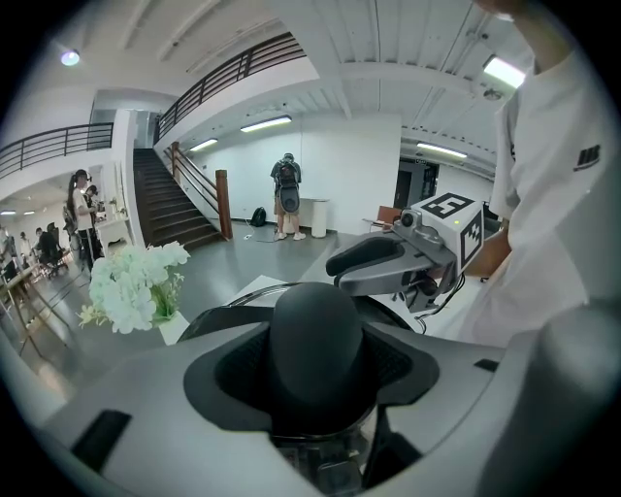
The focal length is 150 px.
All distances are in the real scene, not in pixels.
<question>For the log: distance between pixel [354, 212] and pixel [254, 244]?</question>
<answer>2.03 metres.</answer>
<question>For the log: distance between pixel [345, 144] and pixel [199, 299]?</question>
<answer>3.37 metres.</answer>
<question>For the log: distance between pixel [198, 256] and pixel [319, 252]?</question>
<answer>1.86 metres.</answer>
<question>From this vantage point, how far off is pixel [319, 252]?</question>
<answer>2.23 metres.</answer>
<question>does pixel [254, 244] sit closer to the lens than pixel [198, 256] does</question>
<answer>No.</answer>
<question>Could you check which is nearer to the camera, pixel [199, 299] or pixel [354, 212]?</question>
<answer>Pixel [199, 299].</answer>
